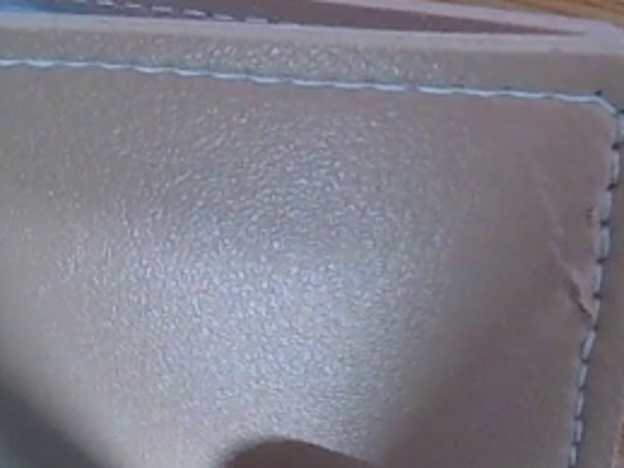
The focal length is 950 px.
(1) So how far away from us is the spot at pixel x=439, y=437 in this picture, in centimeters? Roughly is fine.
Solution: Close to 8 cm.
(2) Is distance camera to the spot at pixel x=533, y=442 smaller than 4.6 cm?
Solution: No
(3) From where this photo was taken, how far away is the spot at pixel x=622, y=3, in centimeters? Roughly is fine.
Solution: Approximately 7 cm.
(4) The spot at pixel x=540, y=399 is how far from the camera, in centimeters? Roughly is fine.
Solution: Depth: 7 cm.
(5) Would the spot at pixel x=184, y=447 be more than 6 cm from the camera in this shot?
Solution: Yes
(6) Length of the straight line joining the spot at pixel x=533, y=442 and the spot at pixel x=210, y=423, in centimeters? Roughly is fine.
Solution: They're about 3 cm apart.
